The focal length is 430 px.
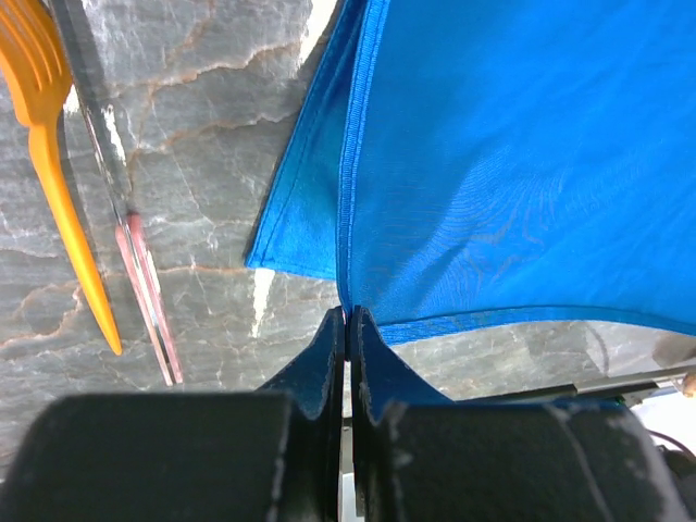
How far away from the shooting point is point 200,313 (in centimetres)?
21.6

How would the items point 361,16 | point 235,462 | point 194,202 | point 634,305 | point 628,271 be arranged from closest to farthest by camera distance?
point 235,462 < point 361,16 < point 194,202 < point 628,271 < point 634,305

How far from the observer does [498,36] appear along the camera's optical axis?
15.2 centimetres

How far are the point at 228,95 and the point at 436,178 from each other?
96mm

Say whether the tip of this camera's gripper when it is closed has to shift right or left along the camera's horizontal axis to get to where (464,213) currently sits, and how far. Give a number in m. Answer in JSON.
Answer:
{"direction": "right", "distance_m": 0.057}

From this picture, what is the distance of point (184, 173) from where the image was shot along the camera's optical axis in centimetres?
15.7

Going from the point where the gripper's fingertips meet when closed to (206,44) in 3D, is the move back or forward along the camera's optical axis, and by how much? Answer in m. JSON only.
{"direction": "back", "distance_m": 0.021}

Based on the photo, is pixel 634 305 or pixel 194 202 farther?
pixel 634 305

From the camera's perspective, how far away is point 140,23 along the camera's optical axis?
0.120m

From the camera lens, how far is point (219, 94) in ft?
0.460

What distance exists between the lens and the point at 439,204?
20.4 centimetres

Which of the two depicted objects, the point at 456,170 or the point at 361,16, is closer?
the point at 361,16

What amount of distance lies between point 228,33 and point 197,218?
0.073 metres

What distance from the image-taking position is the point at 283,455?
33mm

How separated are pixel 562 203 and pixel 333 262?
13.0 cm

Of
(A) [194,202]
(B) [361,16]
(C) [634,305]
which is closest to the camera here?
(B) [361,16]

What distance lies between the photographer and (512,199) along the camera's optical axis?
8.58 inches

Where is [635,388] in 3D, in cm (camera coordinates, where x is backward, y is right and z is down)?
(-55.8, 37.2, 16.6)

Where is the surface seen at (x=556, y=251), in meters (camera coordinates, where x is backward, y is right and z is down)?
(-0.261, 0.124, -0.007)

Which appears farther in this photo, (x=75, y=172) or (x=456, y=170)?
(x=456, y=170)

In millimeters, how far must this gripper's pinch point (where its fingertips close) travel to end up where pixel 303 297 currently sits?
85

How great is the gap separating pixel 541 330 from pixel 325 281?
0.708ft

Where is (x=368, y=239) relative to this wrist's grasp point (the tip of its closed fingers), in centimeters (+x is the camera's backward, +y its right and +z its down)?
(-5.2, 0.8, -3.0)

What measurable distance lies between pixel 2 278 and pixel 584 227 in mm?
292

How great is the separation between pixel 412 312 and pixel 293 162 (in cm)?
11.9

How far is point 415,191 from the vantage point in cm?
19.5

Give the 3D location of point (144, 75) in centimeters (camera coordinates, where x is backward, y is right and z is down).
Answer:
(-12.9, -6.4, -5.7)
